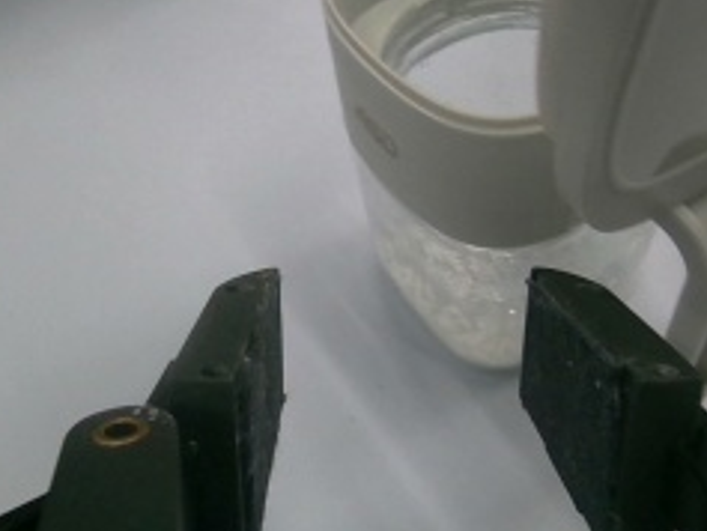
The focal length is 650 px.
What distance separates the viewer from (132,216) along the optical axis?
0.837 feet

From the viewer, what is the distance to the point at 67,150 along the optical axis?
0.282 metres

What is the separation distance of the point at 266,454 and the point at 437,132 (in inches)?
2.66

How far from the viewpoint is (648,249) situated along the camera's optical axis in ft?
0.687

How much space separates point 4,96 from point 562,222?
0.282 m

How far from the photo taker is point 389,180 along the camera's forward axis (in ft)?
0.497

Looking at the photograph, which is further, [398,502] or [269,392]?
[398,502]

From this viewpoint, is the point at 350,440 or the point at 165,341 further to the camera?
the point at 165,341

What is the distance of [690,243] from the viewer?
0.112 meters

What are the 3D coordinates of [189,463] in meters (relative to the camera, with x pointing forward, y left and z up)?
(0.072, 0.018, -0.022)

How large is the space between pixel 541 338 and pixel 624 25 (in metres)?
0.045

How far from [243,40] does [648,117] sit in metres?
0.255

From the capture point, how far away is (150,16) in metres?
0.327

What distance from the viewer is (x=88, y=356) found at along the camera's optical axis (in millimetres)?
222

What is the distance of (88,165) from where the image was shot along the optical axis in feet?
0.904

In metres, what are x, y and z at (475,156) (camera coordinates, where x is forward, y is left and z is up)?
(0.121, -0.023, 0.020)

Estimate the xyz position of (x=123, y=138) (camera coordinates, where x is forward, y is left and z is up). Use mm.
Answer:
(281, 99, 54)

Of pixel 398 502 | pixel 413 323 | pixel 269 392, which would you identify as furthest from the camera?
pixel 413 323

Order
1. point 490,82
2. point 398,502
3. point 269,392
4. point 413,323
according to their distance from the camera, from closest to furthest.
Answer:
point 269,392
point 398,502
point 413,323
point 490,82

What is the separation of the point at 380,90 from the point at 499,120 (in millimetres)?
26

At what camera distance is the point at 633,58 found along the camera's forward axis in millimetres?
71

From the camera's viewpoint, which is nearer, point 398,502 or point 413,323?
point 398,502

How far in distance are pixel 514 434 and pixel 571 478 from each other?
0.101 m
